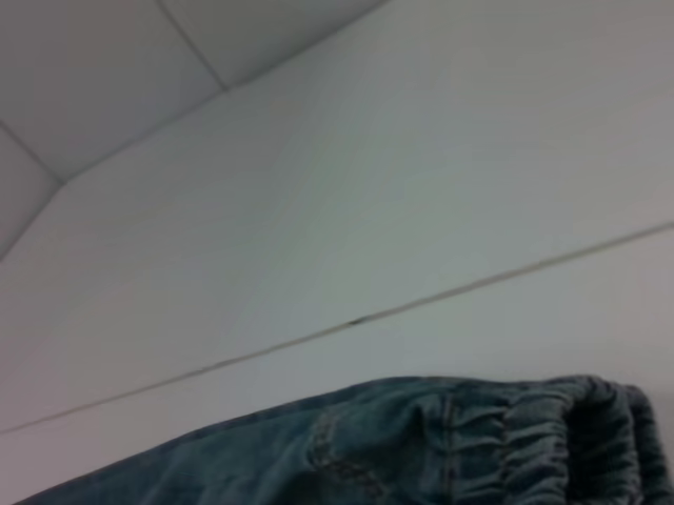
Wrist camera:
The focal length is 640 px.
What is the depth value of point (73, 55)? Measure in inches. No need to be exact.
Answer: 37
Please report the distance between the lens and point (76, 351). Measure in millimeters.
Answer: 587
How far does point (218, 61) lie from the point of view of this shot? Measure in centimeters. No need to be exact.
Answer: 92
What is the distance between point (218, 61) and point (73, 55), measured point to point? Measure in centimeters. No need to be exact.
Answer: 22
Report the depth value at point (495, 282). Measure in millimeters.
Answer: 345
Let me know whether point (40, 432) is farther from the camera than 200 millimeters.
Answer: Yes
